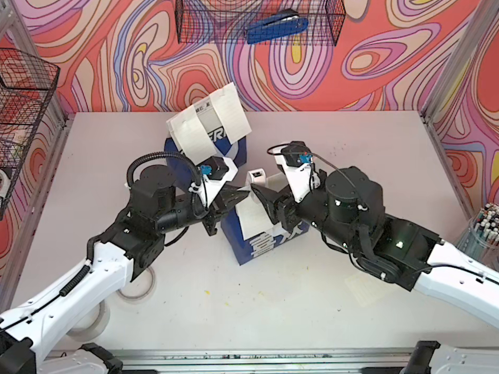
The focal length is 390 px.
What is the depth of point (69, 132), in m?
1.198
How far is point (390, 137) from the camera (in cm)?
119.9
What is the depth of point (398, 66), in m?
1.136
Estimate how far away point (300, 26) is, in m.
0.886
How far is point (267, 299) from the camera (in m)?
0.862
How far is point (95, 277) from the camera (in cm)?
52.2
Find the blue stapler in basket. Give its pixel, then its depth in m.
(279, 28), 0.924 m
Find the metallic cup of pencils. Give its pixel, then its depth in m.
(497, 225), 0.774 m
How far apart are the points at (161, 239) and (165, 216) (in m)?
0.044
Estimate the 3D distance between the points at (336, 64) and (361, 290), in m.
0.625
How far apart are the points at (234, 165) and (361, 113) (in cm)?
74.5
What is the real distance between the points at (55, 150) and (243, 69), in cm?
63.3
